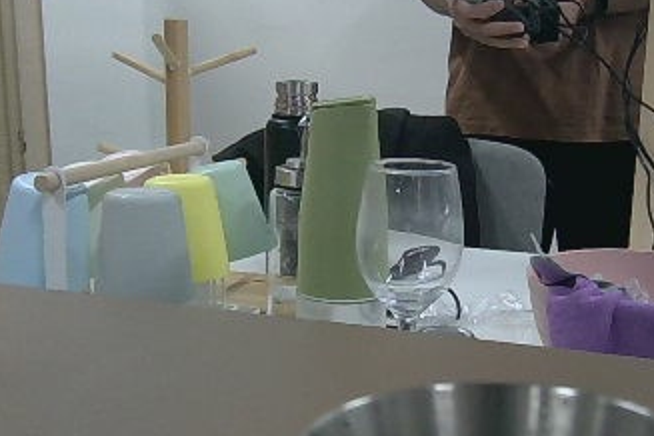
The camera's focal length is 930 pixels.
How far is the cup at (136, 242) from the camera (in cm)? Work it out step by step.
Real size ≈ 6.2 cm
Edges: (101, 239), (186, 247)
Size in pixels = √((186 − 101)² + (247 − 239)²) = 85 px
Depth = focal length × real size ÷ size in pixels = 930 × 6.2 ÷ 85 = 67.8 cm
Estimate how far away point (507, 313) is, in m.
0.92
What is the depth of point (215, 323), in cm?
58.3
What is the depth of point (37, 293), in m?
0.63
